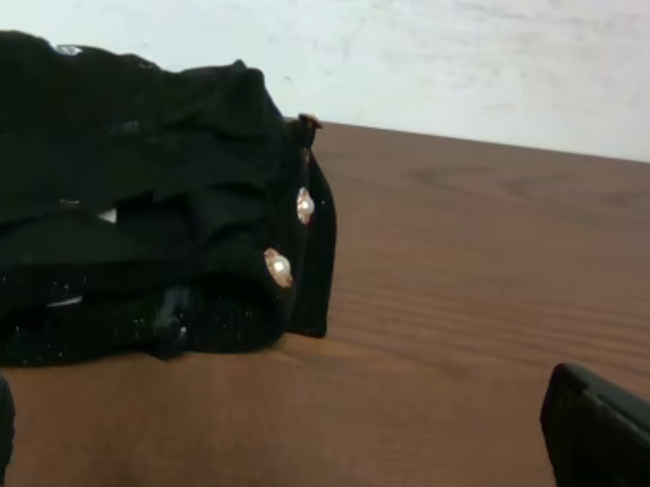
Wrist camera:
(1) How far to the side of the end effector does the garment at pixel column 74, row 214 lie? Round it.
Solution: 10 centimeters to the left
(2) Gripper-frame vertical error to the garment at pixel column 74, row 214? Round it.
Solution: 7 centimeters down
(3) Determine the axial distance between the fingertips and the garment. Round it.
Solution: 19 centimeters
